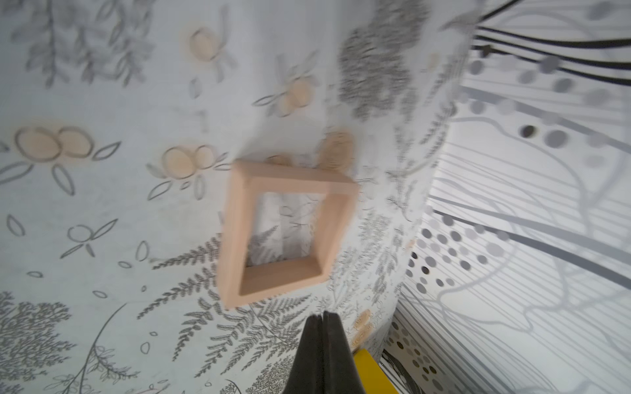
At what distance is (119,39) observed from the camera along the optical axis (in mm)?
72

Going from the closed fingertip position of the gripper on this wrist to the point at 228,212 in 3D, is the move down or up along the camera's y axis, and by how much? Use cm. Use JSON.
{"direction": "up", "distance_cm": 4.3}

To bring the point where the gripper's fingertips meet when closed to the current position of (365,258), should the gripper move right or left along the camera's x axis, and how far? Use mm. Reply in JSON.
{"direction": "right", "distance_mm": 47}

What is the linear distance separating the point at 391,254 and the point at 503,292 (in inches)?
4.72

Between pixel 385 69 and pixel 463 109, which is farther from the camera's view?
pixel 463 109

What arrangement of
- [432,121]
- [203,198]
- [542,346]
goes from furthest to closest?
[542,346] → [432,121] → [203,198]

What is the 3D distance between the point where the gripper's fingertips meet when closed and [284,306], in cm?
9.3

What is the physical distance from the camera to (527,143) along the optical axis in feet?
0.622

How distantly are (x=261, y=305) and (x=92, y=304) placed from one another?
9.2 centimetres

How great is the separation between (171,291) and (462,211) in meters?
0.278

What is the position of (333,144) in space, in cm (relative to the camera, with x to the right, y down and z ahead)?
(0.9, -3.2, 14.2)

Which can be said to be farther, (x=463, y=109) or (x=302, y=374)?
(x=463, y=109)

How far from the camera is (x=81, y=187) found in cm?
8.2

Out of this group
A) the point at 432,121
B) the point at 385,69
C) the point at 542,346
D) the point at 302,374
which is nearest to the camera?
the point at 302,374

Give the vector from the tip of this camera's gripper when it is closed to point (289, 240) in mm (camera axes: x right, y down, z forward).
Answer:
(-21, -23, 57)

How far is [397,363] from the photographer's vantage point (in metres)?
0.401

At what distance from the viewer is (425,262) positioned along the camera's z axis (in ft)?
0.992

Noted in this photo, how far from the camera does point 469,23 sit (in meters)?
0.162

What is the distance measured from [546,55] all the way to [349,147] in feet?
0.542

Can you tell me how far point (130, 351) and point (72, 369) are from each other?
2.1cm

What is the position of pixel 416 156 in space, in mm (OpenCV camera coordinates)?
(88, -35, 200)

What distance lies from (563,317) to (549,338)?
0.094 ft

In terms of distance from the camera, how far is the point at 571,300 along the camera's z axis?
0.191 meters

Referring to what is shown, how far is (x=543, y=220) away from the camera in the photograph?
196 mm

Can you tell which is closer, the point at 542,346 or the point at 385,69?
the point at 385,69

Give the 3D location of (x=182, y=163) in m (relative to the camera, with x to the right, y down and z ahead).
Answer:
(-0.060, -0.014, 0.097)

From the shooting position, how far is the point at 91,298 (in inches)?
3.87
